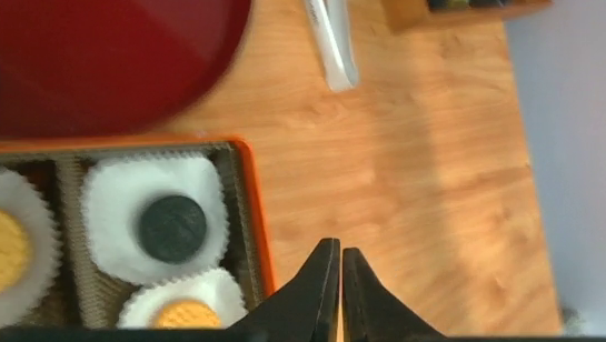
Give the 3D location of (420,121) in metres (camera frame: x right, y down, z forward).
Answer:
(0.133, -0.056, 0.536)

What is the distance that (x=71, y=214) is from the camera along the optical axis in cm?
28.2

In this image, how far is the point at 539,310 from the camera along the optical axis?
2.153 ft

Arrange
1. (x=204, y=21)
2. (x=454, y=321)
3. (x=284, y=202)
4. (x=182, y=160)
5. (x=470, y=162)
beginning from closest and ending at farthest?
(x=182, y=160)
(x=204, y=21)
(x=284, y=202)
(x=454, y=321)
(x=470, y=162)

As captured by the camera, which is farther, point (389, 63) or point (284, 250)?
point (389, 63)

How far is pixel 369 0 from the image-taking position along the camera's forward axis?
0.51 meters

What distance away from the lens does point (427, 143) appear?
1.758ft

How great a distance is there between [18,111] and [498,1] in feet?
1.61

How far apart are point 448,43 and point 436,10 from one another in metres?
0.11

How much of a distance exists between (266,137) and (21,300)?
204 mm

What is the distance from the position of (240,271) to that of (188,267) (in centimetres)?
3.5

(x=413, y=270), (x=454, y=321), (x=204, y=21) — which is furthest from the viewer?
(x=454, y=321)

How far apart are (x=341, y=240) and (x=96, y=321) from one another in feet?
0.72

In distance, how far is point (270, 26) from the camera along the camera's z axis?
41.7 centimetres

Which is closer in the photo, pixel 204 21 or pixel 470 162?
pixel 204 21

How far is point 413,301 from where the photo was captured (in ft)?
1.58

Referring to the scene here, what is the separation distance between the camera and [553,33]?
2.332 feet

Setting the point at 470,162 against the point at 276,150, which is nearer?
the point at 276,150

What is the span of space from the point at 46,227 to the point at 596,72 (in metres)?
0.72

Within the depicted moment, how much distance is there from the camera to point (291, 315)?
0.286ft

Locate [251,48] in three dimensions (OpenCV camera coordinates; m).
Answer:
(-0.041, -0.100, 0.401)

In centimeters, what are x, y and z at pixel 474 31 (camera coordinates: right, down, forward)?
(23.2, -18.9, 64.1)

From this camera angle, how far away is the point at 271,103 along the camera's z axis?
1.332ft
